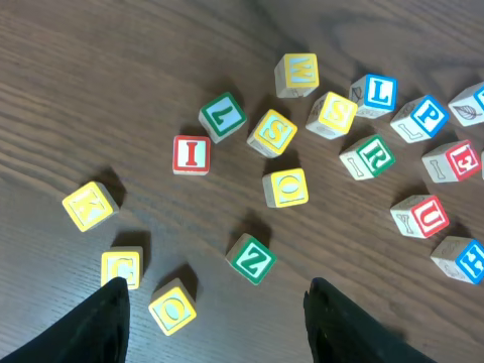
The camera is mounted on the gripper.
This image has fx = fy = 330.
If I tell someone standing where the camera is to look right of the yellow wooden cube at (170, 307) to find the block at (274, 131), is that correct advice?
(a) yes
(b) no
(a) yes
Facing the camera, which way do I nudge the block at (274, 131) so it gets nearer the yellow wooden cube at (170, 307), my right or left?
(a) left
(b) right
(b) right
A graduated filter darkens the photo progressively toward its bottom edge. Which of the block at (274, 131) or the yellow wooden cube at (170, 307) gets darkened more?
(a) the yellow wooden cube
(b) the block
(a) the yellow wooden cube
